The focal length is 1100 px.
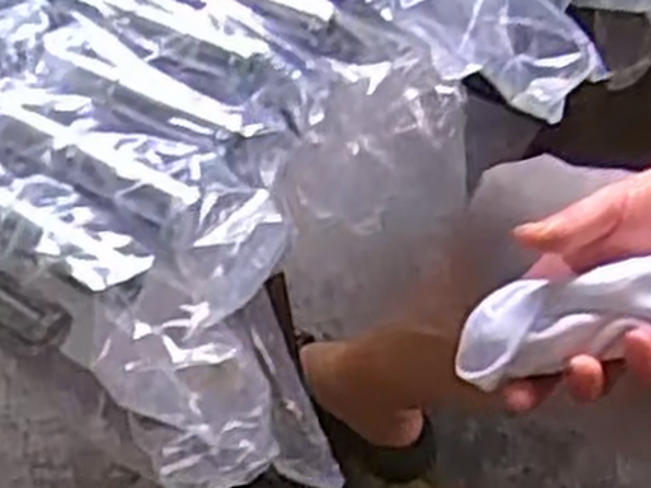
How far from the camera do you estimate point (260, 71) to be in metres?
0.515

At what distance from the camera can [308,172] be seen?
543 millimetres

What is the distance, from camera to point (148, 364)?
0.455m

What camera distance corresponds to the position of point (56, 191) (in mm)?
470

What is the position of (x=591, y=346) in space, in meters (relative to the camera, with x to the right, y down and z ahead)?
(0.122, 0.047, 0.514)

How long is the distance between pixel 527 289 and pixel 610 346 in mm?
49

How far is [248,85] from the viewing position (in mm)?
515

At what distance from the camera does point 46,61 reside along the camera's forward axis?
1.659 feet

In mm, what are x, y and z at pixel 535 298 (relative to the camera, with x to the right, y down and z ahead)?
(98, 25, 521)

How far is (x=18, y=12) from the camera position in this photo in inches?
20.48

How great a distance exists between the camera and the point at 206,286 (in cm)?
47.2

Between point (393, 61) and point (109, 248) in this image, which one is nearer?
point (109, 248)

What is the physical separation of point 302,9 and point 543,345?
0.194m

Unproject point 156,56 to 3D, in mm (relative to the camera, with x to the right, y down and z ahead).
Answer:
(-79, -88, 513)

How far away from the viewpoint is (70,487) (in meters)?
1.054

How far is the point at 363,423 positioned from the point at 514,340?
0.449 m

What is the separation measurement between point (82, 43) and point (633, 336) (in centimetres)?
28.8

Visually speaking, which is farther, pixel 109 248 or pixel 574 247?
pixel 574 247

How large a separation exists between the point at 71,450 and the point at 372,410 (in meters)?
0.323

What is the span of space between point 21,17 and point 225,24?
3.85 inches
